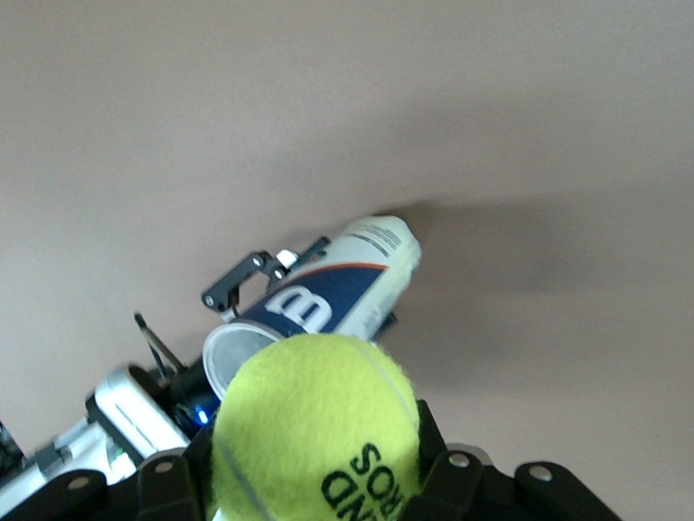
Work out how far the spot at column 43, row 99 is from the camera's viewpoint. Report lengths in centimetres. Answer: 53 centimetres
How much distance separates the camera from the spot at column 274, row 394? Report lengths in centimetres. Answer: 12 centimetres
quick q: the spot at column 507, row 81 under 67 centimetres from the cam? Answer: Yes
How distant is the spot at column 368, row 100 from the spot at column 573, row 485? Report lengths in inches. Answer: 13 inches
